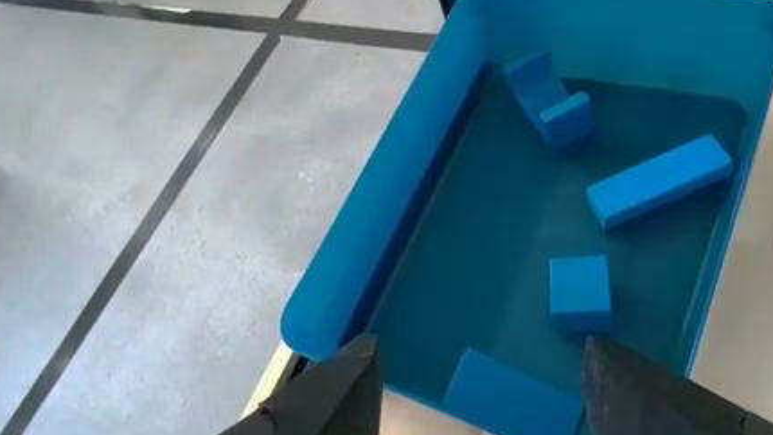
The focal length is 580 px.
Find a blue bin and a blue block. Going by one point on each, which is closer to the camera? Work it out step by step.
Blue bin: pixel (462, 213), depth ≈ 36.4 cm
Blue block: pixel (694, 166), depth ≈ 31.4 cm
Compare the depths: 31.4 < 36.4
Answer: blue block
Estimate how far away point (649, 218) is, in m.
0.33
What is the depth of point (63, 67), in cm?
224.6
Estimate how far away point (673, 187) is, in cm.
31.3
